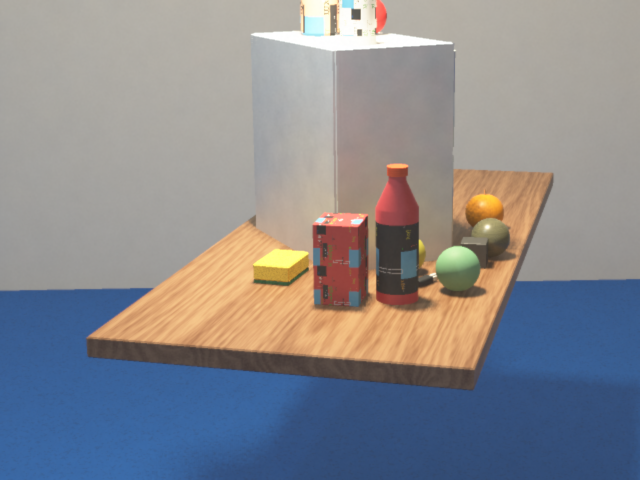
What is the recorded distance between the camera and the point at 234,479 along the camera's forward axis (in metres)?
2.859

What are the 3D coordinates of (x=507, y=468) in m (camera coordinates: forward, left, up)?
(2.895, -0.461, -0.561)

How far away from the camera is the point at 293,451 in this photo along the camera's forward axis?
3008mm

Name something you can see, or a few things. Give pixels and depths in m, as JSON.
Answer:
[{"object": "ball", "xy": [493, 235], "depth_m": 1.904}, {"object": "bottle", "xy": [397, 240], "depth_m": 1.675}]

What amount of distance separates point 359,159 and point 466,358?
0.454 metres

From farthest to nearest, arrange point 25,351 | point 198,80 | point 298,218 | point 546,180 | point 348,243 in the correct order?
point 198,80 > point 25,351 > point 546,180 > point 298,218 > point 348,243

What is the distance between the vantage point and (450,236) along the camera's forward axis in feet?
6.326

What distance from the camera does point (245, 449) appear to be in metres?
3.023

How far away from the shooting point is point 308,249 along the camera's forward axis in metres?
1.945

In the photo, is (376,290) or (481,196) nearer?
(376,290)

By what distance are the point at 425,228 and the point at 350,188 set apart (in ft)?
0.513

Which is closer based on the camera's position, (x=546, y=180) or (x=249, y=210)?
(x=546, y=180)

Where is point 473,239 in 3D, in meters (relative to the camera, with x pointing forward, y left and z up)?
(1.891, -0.246, 0.001)

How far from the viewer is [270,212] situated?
81.90 inches

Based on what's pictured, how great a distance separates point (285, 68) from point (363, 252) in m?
0.398

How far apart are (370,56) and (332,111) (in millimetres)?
101

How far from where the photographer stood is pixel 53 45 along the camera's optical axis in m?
4.180

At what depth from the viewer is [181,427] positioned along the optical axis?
316.4cm
